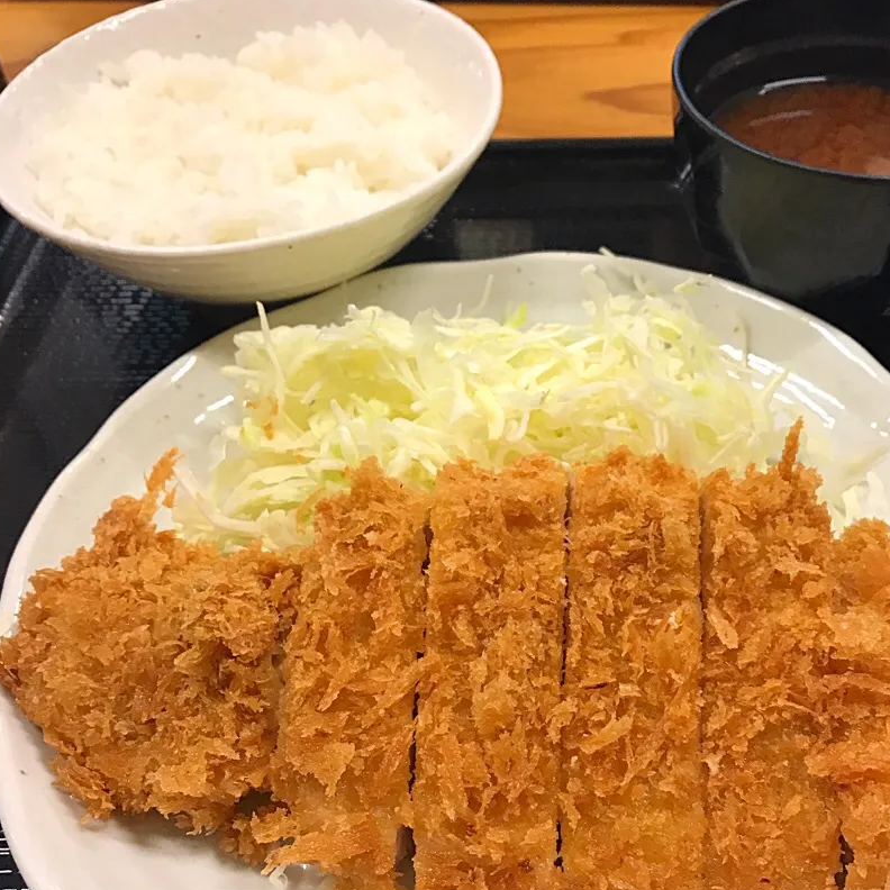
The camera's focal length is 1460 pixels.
How long is the white rice at (241, 141)? Roughly is fine. Use a full sentence.
Tip to tip, the white rice at (241, 141) measures about 11 centimeters.
How long do you think the shredded cabbage at (484, 407) is? Roughly is fine. Use a full sentence.
The longest measurement of the shredded cabbage at (484, 407) is around 17 centimeters.
Q: distance between the sliced tonkatsu piece at (765, 708) and the shredded cabbage at (484, 407)? Roughly is fine. Use a full sentence.
The sliced tonkatsu piece at (765, 708) and the shredded cabbage at (484, 407) are 11 centimeters apart.
I'm trying to tell which is farther from the camera, the shredded cabbage at (484, 407) or the sliced tonkatsu piece at (765, 708). Use a full sentence.
Of the two, the shredded cabbage at (484, 407) and the sliced tonkatsu piece at (765, 708), the farther is the shredded cabbage.
